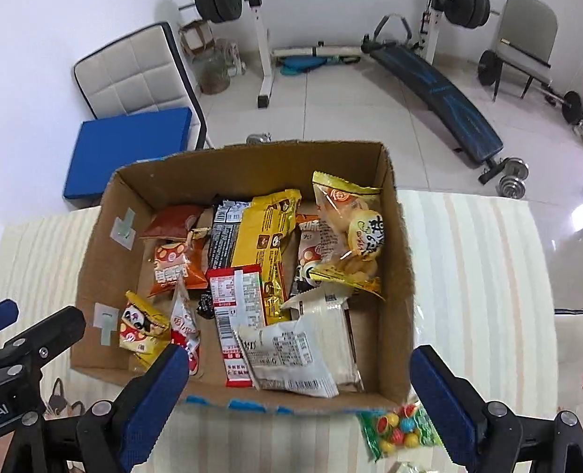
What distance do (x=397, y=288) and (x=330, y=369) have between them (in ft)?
0.327

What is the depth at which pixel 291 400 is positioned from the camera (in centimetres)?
21.5

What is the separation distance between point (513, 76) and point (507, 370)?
2.154 metres

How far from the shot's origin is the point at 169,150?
75.7 cm

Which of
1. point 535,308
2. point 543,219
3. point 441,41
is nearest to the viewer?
point 535,308

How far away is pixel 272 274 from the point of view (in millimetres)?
300

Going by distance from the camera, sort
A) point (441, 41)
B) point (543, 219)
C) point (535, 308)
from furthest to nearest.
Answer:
1. point (441, 41)
2. point (543, 219)
3. point (535, 308)

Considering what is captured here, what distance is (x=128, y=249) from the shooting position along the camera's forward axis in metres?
0.341

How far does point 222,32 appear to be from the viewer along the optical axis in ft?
4.806

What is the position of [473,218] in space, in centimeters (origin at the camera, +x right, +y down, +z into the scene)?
(25.3, -3.1, 35.1)

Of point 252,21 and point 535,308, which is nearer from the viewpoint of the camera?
point 535,308

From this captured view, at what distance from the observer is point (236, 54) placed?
5.124 ft

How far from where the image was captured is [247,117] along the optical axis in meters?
1.457

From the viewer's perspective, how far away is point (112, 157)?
2.415 ft

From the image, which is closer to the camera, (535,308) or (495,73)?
(535,308)

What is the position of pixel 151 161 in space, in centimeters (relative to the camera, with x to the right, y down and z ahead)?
(-16.5, -9.1, 30.8)

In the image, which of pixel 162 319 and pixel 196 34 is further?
pixel 196 34

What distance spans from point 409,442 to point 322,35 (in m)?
1.894

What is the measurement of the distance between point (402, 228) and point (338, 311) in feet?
0.323

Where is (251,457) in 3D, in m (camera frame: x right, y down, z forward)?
(-0.048, 0.249, 0.260)

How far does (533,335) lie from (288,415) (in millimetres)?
336

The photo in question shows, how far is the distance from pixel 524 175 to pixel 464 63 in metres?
0.988

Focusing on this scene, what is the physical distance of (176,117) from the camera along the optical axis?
78.5 cm
